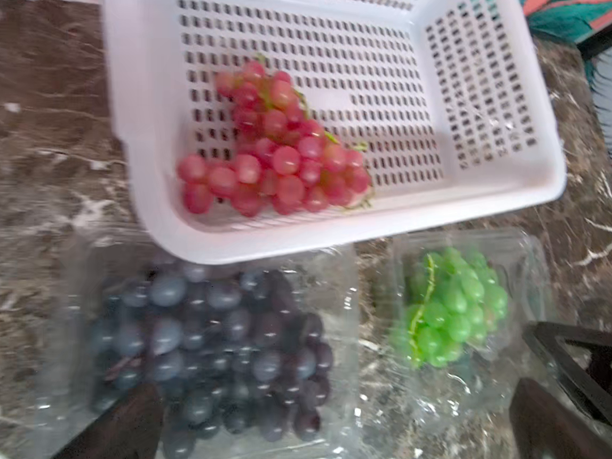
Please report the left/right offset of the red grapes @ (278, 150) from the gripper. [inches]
Left: 1.4 inches
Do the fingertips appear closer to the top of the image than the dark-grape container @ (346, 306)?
No
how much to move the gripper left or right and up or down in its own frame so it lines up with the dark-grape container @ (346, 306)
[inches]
Right: 0.5 inches / down: 5.3 inches
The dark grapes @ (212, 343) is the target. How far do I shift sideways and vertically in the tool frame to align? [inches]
Left: 2.6 inches / down: 2.8 inches
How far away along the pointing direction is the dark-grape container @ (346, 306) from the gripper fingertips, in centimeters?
17.6 centimeters
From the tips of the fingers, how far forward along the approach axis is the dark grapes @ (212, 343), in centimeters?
8.1 centimeters
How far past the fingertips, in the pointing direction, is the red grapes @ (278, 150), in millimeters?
168 millimeters
